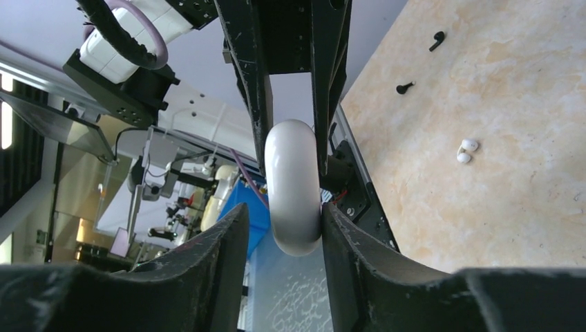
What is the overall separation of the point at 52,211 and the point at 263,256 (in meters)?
4.53

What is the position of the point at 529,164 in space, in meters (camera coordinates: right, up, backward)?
(0.220, 0.003, -0.275)

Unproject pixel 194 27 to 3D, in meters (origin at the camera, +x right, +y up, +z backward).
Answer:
(-0.093, 0.133, -0.280)

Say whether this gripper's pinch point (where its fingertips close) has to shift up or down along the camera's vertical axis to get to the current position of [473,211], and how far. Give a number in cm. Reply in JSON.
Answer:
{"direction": "down", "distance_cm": 2.5}

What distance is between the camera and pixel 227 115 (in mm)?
458

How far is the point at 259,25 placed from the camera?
0.456ft

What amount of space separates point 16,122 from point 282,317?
3.98 metres

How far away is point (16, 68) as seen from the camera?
27.50 inches

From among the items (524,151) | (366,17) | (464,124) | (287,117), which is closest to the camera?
(524,151)

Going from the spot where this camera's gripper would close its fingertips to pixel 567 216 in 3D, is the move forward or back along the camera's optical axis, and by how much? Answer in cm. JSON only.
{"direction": "forward", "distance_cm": 8.6}

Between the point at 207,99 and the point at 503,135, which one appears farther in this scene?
the point at 207,99

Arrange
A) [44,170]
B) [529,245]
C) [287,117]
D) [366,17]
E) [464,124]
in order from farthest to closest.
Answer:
[44,170]
[287,117]
[366,17]
[464,124]
[529,245]

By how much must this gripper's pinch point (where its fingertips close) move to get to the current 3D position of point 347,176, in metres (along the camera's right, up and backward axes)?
(0.103, 0.006, -0.394)

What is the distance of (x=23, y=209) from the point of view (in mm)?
3796

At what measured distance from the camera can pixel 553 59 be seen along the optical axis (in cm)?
29.2

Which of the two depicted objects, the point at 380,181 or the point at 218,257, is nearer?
the point at 218,257

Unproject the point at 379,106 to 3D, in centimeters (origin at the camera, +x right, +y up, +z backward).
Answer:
(16.3, 11.5, -56.2)

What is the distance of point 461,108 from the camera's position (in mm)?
377

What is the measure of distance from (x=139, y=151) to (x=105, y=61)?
541mm

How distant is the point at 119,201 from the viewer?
334.3 cm

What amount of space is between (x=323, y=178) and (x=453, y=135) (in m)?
0.23

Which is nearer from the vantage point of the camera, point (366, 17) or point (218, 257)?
point (218, 257)

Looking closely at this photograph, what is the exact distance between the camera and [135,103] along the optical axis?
404 millimetres

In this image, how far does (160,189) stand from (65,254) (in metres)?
4.18

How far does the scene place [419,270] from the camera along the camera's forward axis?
0.07m

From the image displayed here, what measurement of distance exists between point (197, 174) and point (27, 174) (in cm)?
371.5

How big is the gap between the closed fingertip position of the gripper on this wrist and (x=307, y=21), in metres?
0.10
